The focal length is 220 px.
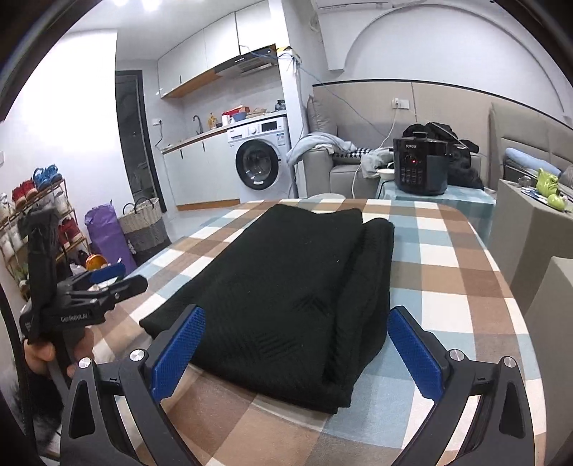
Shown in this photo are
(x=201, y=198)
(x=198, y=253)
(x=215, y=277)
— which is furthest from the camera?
(x=201, y=198)

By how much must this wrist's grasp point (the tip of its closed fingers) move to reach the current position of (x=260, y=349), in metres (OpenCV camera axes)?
(-0.033, 0.051, 0.050)

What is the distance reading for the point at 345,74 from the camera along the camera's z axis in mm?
1820

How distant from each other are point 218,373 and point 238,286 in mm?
121

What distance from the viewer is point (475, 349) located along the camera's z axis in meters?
0.149

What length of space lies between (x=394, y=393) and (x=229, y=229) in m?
0.473

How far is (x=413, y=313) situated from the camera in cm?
21.4

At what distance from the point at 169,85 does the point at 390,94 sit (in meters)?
3.037

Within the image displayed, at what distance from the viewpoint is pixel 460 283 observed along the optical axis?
0.235 m

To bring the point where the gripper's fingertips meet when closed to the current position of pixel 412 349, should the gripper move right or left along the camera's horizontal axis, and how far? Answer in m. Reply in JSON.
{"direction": "right", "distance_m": 0.050}

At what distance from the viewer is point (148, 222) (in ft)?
4.483

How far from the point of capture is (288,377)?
14.7 centimetres

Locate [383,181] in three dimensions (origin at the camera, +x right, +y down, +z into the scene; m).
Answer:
(0.505, -0.401, 1.182)

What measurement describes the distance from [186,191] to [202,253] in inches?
113.61

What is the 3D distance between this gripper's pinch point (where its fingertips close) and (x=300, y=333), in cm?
7.3

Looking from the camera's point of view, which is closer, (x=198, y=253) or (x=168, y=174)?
(x=198, y=253)

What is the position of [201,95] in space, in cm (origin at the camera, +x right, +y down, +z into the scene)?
(-144.7, -234.8, 254.5)

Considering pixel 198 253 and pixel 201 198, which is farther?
pixel 201 198

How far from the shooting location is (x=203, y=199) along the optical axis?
2.746 m

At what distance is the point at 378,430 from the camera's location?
11.6 centimetres

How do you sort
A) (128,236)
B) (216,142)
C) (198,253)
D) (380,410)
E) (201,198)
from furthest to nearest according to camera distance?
(201,198), (216,142), (128,236), (198,253), (380,410)

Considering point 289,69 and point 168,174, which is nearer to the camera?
point 289,69

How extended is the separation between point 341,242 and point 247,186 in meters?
2.067

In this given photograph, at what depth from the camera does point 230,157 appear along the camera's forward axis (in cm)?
227.0

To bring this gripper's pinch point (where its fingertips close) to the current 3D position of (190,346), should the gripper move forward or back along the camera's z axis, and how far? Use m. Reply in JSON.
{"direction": "back", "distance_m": 0.038}

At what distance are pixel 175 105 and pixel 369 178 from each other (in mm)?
3279

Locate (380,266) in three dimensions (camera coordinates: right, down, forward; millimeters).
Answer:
(100, 20, 253)
